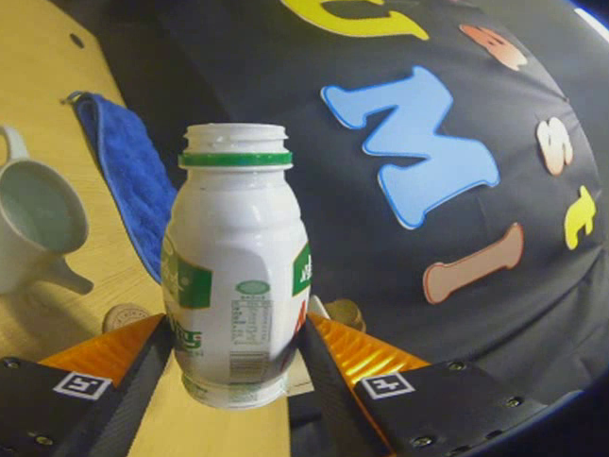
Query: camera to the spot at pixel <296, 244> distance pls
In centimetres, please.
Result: 11.0 cm
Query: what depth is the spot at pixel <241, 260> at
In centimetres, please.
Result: 9.6 cm
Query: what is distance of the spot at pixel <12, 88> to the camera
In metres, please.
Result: 0.136 m
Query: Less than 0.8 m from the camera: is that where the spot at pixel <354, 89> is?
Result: yes
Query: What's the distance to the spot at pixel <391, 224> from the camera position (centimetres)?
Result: 56.4 cm
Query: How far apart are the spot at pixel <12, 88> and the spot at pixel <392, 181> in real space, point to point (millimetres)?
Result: 636 mm
